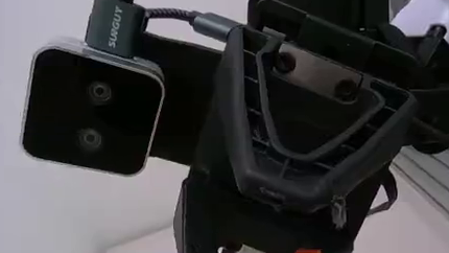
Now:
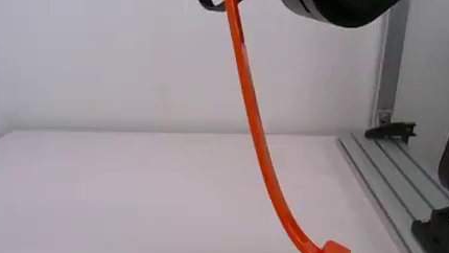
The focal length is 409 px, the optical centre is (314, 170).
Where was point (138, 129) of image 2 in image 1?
hidden
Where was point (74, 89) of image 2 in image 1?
[143, 198]
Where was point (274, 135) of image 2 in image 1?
hidden
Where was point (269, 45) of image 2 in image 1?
hidden
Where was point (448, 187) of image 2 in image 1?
out of view
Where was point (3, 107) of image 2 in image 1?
[92, 234]
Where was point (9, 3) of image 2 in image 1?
hidden
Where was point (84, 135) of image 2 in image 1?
[165, 235]
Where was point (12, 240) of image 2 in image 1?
out of view
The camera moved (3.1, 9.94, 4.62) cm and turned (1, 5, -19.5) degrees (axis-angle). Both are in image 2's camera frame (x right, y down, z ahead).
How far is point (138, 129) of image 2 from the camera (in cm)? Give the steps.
Match in image 1: hidden, so can't triangulate
Depth by eye ~ 88.1 cm
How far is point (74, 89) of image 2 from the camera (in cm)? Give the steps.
Match in image 1: (143, 198)
Lens distortion: small
Corrected for the turn = (143, 198) rotated by (-1, -5, 19.5) degrees = (99, 139)
Parallax in y = 139 - 89 = 50 px
Pixels from centre = 139 - 170 = -31 px
Depth = (focal length * move down - pixels from centre * move ahead) / parallax = (409 * 9.94 - (-31) * 4.62) / 50 = (4065.46 - (-143.22)) / 50 = 4208.68 / 50 = 84.2 cm
